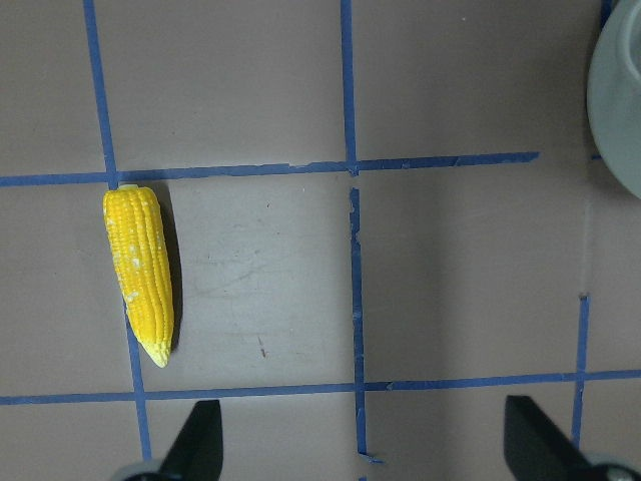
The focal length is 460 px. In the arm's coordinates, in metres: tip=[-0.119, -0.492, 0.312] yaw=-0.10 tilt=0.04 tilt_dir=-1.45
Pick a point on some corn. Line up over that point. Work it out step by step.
Corn: at (130, 207)
Where the gripper would land: (334, 251)
Offset right in the picture ≈ -0.186 m
Offset up in the picture ≈ 0.054 m
Picture right, in the arm's axes = (cos(yaw), sin(yaw)) = (cos(-0.10), sin(-0.10)) = (0.995, -0.100)
Picture up, in the arm's axes = (-sin(yaw), cos(yaw)) = (0.100, 0.995)
Move = offset right × picture right + offset up × picture up = -0.186 × (0.995, -0.100) + 0.054 × (0.100, 0.995) = (-0.180, 0.072) m
New position = tip + move = (-0.119, -0.492) + (-0.180, 0.072) = (-0.299, -0.420) m
Length of the move = √((-0.180)² + 0.072²) = 0.194 m
Lined up before moving (within 0.02 m)? 0.194 ≥ 0.02, so no
